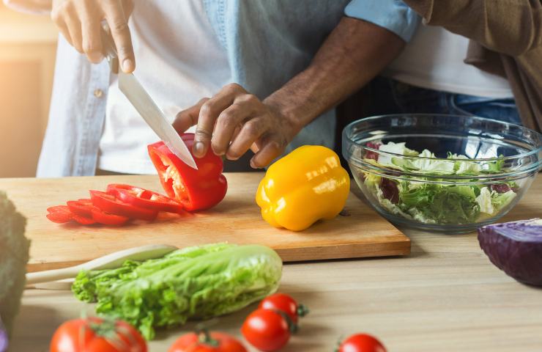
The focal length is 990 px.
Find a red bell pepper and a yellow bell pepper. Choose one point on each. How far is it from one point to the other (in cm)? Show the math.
Red bell pepper: at (190, 177), depth ≈ 108.9 cm
Yellow bell pepper: at (303, 188), depth ≈ 103.9 cm
Offset in the image plane ≈ 12.4 cm
Depth offset = 108.9 − 103.9 = 5.0 cm
Distance = √(offset in the image plane² + depth offset²) = √(12.4² + 5.0²) = 13.4 cm
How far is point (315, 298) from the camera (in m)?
0.906
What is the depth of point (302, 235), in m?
1.024
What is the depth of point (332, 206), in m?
1.049
